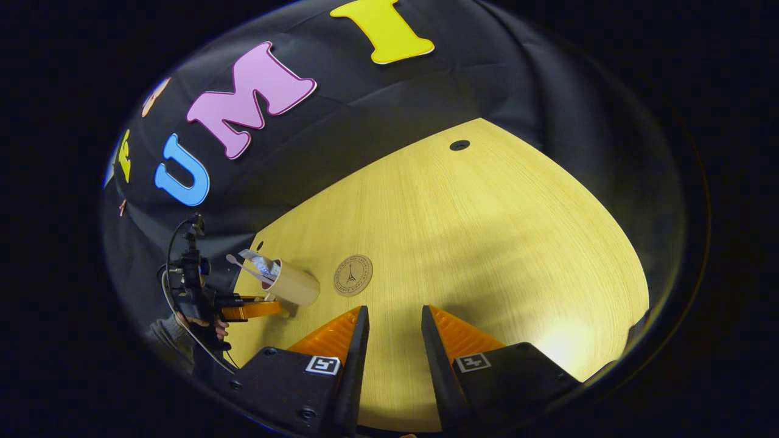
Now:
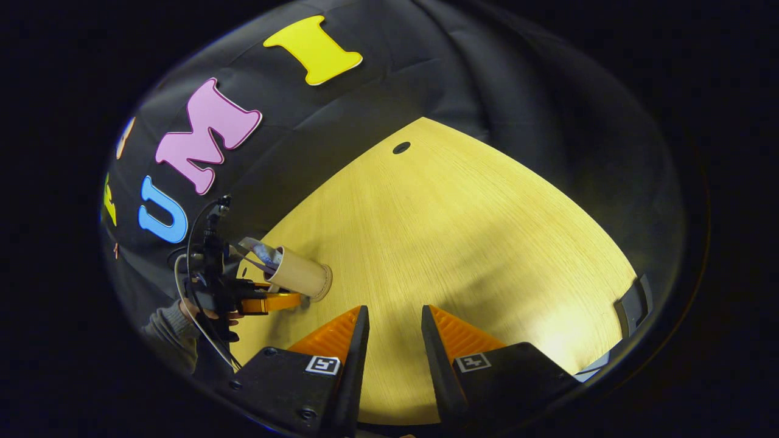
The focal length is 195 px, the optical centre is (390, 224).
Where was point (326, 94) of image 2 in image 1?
[389, 76]
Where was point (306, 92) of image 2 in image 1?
[368, 70]
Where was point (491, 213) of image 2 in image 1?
[552, 231]
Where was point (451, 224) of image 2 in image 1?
[513, 234]
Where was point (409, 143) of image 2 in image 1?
[468, 141]
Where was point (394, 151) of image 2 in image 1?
[452, 147]
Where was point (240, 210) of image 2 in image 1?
[270, 180]
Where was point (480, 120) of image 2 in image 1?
[537, 131]
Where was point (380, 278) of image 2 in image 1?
[428, 279]
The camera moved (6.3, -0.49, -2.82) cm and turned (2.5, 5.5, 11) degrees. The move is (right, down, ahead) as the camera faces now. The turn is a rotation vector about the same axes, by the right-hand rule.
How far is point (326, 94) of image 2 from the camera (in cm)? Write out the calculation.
Same point in image 1: (389, 76)
Lens distortion: too large to triangulate
Depth: about 43.5 cm
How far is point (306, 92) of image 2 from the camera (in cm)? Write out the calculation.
Same point in image 1: (368, 70)
Lens distortion: too large to triangulate
Depth: about 40.4 cm
